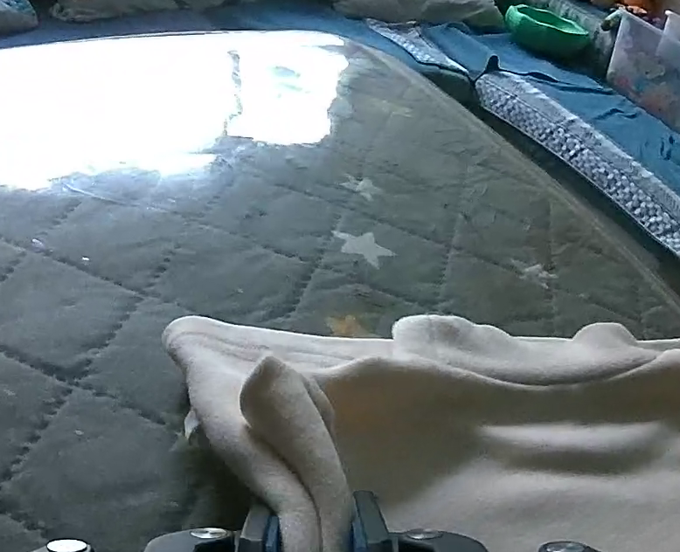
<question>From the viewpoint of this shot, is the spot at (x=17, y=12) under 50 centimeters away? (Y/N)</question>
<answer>N</answer>
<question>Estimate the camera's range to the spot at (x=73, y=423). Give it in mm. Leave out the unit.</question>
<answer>182</answer>
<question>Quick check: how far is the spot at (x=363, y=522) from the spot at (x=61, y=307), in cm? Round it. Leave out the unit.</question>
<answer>15</answer>
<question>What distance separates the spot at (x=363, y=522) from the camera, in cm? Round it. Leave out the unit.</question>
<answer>12</answer>
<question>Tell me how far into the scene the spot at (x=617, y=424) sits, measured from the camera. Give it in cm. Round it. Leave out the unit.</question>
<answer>20</answer>
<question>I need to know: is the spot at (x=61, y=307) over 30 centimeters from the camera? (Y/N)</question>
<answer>N</answer>
